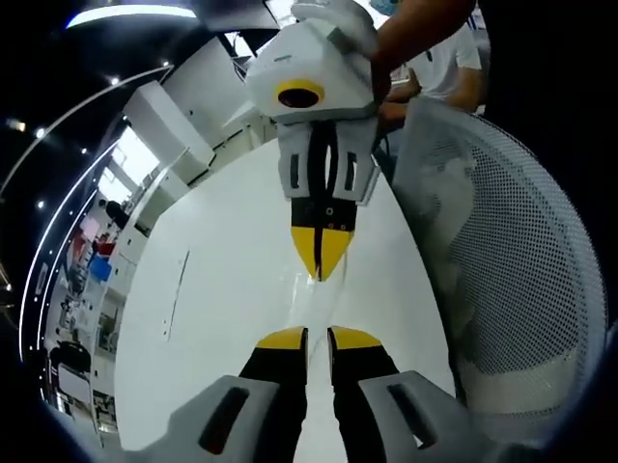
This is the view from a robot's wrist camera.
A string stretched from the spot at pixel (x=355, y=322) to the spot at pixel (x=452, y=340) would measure 13.5 cm.
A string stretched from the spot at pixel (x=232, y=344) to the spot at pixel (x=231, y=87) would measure 482.4 cm.
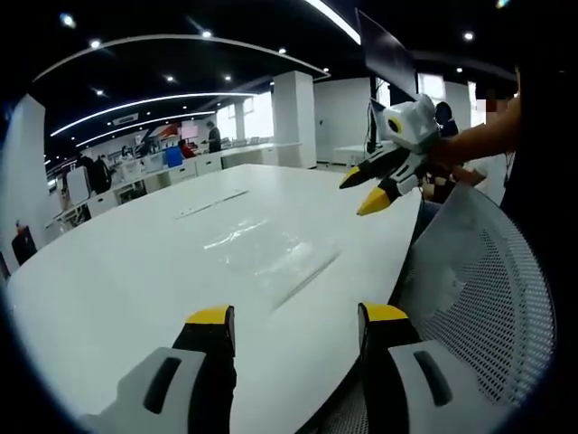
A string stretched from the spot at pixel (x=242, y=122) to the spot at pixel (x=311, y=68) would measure 270.8 cm.
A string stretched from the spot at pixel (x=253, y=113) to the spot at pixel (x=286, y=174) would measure 517.6 cm.
